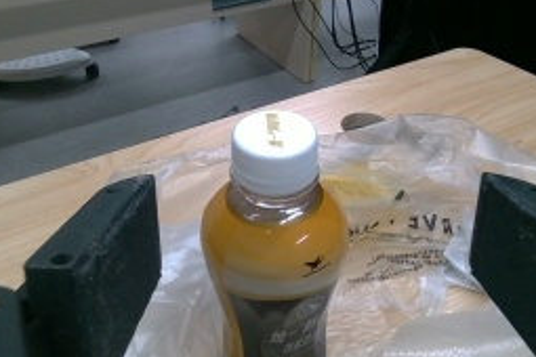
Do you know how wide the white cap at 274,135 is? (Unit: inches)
1.1 in.
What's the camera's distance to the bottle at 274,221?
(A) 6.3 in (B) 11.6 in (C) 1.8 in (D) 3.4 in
A
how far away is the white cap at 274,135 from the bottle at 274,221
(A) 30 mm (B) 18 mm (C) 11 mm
A
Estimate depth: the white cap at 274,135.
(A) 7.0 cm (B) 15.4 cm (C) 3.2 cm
B
